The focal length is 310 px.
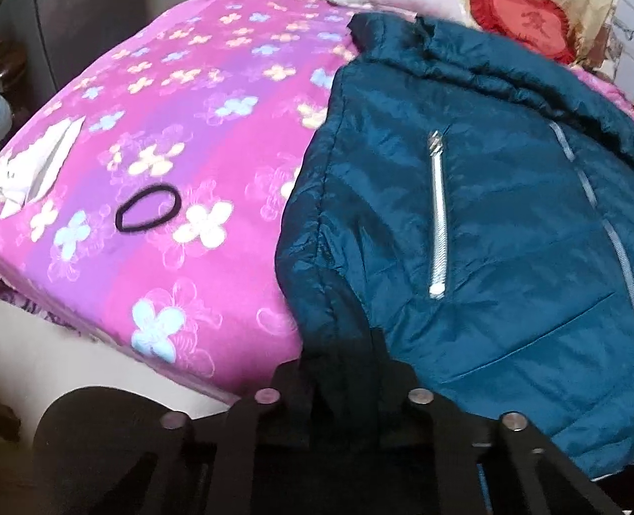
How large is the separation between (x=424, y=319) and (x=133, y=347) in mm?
154

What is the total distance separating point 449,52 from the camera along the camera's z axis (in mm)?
280

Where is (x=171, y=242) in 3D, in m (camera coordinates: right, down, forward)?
(-0.089, -0.009, 0.174)

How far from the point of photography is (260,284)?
16.2 centimetres

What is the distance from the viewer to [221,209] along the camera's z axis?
7.48 inches

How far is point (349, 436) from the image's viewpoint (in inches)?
3.68

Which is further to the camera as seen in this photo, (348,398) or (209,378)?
(209,378)

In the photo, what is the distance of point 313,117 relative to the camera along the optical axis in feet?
0.82

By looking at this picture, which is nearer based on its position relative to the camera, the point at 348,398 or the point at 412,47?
the point at 348,398

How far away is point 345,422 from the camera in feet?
0.31

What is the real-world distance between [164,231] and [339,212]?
11.2cm

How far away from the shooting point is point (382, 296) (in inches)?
5.31

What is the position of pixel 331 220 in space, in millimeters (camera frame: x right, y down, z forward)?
(7, -18, 149)

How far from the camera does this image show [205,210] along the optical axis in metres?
0.19

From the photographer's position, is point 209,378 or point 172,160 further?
point 172,160

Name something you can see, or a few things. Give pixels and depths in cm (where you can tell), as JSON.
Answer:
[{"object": "white tissue pack", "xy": [30, 168]}, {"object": "black hair band", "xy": [148, 209]}, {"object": "dark teal puffer jacket", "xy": [521, 223], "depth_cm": 16.2}, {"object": "pink bedspread", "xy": [186, 122], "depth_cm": 24.7}]

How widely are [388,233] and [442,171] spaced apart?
80 millimetres

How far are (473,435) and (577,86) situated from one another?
0.49 metres
